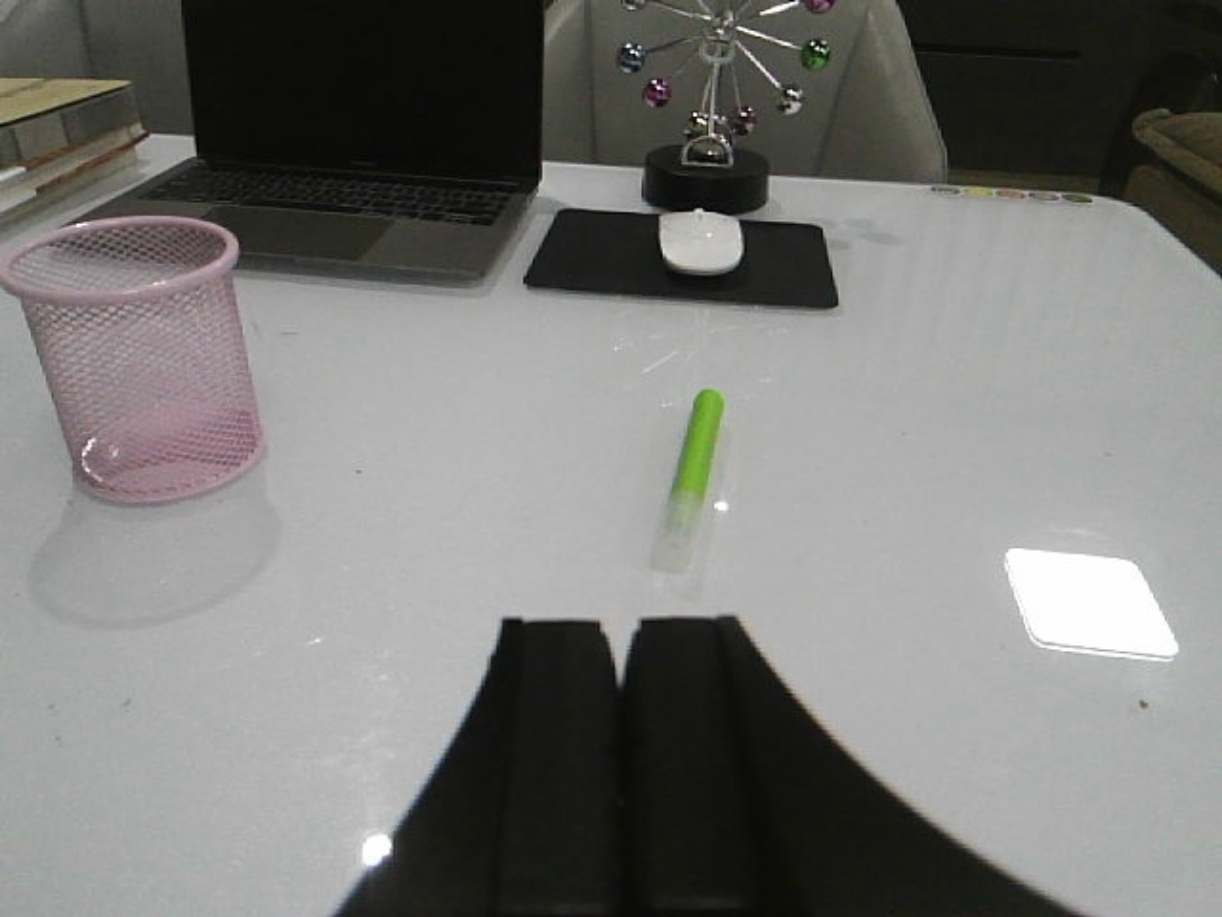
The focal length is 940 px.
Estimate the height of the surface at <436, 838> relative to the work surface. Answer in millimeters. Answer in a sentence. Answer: It's 178 mm up.
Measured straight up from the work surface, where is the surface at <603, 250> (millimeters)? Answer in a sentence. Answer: Its height is 0 mm.
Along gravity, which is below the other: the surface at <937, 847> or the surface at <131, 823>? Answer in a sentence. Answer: The surface at <131, 823> is lower.
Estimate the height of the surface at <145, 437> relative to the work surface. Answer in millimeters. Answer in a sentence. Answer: It's 34 mm up.
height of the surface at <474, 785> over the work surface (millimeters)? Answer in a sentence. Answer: Its height is 176 mm.
